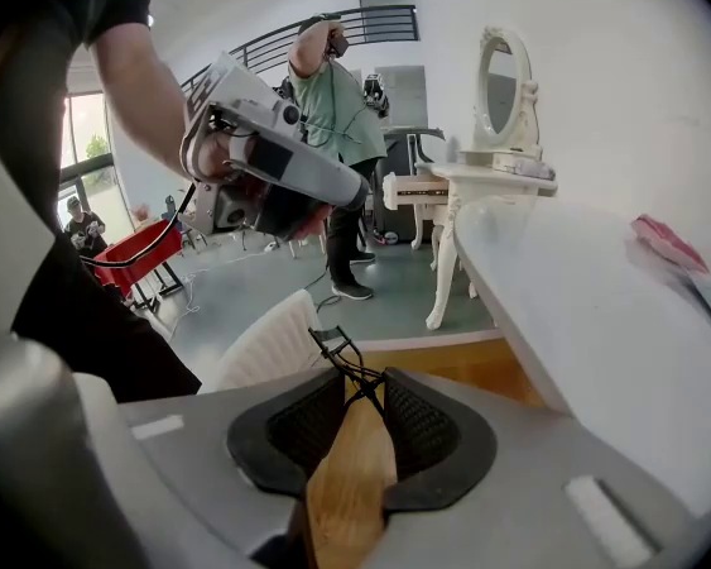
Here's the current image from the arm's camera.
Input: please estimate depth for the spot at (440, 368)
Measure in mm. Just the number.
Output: 201
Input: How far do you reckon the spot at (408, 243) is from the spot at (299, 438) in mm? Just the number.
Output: 1929
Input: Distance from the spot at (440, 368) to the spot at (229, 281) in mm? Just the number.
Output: 2088
